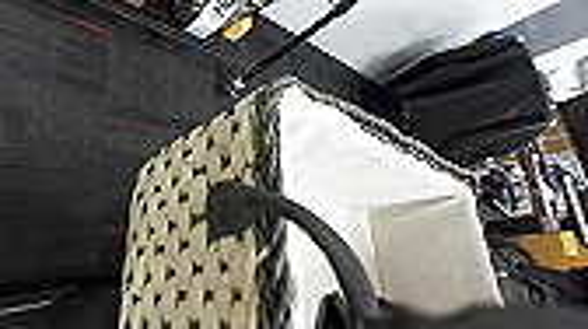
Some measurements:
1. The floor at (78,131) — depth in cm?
86 centimeters
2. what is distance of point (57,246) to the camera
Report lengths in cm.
76 centimeters
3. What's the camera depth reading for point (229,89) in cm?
123 centimeters
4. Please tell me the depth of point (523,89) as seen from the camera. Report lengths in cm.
130 centimeters
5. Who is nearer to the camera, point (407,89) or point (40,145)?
Point (40,145)
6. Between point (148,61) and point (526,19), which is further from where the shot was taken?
Point (526,19)
